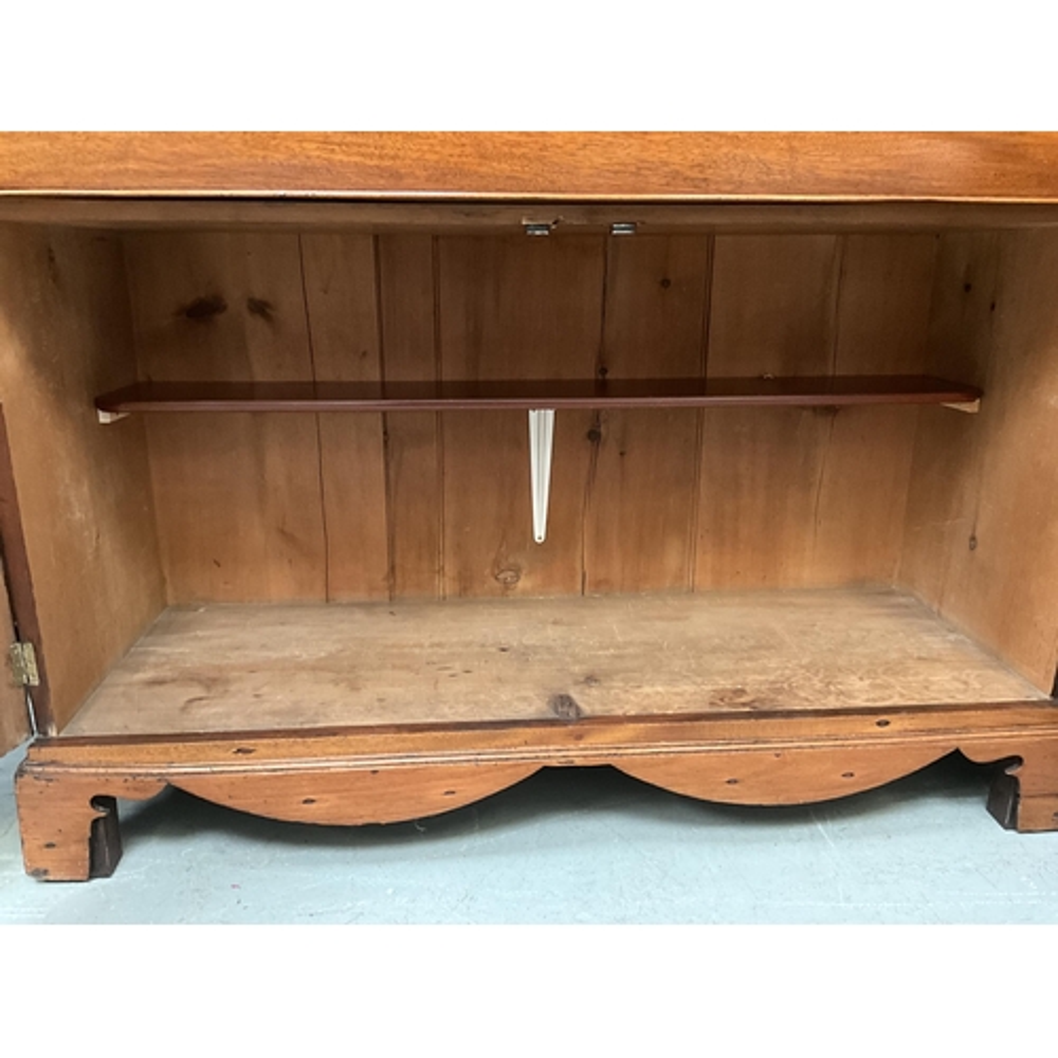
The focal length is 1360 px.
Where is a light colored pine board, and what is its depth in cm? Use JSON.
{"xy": [542, 665], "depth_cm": 165.6}
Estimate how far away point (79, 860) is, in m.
1.494
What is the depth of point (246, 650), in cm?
169.2
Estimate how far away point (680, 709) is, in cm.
155.5
